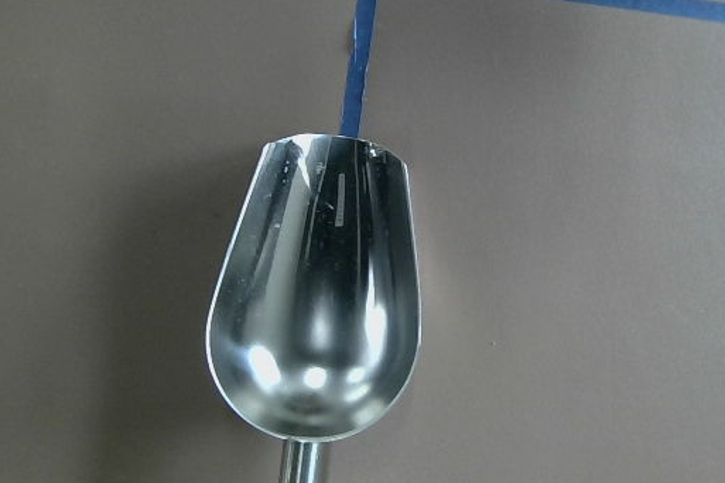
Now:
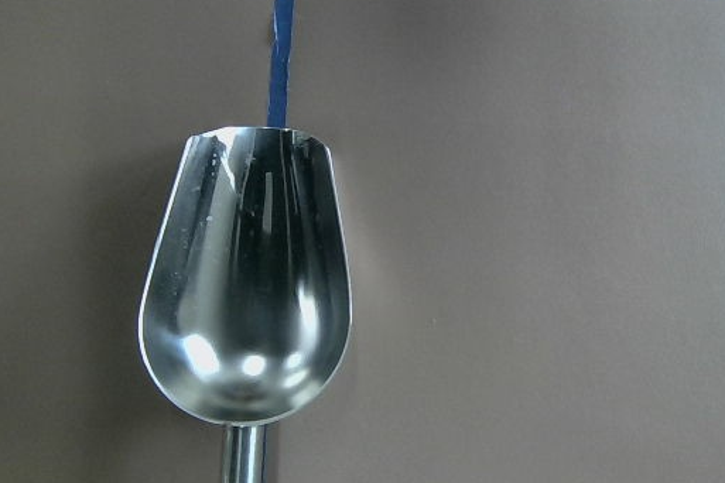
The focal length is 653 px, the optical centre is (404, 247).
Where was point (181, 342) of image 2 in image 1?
[245, 352]
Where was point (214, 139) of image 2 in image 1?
[288, 145]
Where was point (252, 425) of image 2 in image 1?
[314, 441]
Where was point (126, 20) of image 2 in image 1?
[203, 16]
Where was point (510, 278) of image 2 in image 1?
[574, 306]
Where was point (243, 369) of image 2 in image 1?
[305, 381]
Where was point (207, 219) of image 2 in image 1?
[276, 227]
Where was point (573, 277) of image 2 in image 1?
[637, 309]
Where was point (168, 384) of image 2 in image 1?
[233, 395]
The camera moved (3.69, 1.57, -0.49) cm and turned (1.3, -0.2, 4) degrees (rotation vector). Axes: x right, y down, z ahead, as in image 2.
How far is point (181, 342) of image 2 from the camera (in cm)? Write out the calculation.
Same point in image 1: (245, 352)
Lens distortion: small
With the camera's turn undone = (245, 352) rotated by (-1.3, 0.2, -4) degrees = (255, 378)
Parallax in x = 255 − 181 = 74 px
Pixels from centre = 255 − 404 = -149 px
Depth = (focal length × move right − pixels from centre × move ahead) ÷ parallax = (653 × 3.69 − (-149) × (-0.49)) ÷ 74 = (2409.57 − 73.01) ÷ 74 = 2336.56 ÷ 74 = 31.6 cm
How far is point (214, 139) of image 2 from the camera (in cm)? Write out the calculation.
Same point in image 1: (288, 145)
Lens distortion: small
With the camera's turn undone = (288, 145) rotated by (-1.3, 0.2, -4) degrees = (284, 168)
Parallax in x = 284 − 214 = 70 px
Pixels from centre = 284 − 404 = -120 px
Depth = (focal length × move right − pixels from centre × move ahead) ÷ parallax = (653 × 3.69 − (-120) × (-0.49)) ÷ 70 = (2409.57 − 58.8) ÷ 70 = 2350.77 ÷ 70 = 33.6 cm
